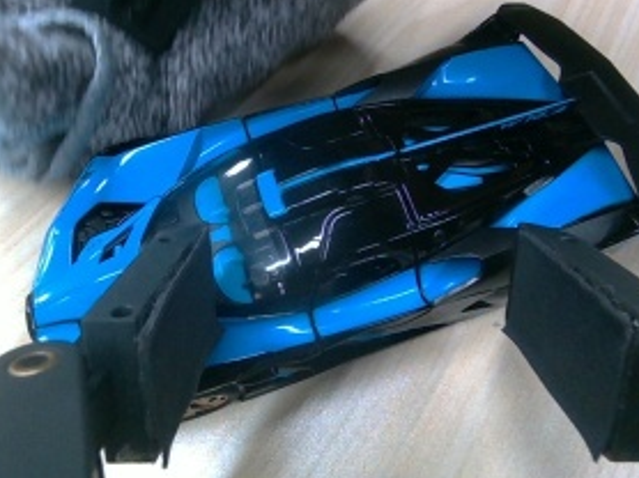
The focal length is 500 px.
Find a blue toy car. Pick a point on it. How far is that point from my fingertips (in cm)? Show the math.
Where the fingertips would meet: at (357, 260), depth ≈ 11.4 cm
Blue toy car: at (359, 191), depth ≈ 11.4 cm
Forward = object depth - fingertip depth = 11.4 - 11.4 = 0.0 cm
Right of the fingertips ≈ 0.1 cm
Down from the fingertips ≈ -1.6 cm
Total distance = √(forward² + right² + down²) = √(0.0² + 0.1² + (-1.6)²) = 1.6 cm
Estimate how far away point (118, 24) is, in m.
0.12
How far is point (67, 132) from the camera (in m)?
0.12
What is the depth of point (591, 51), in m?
0.12
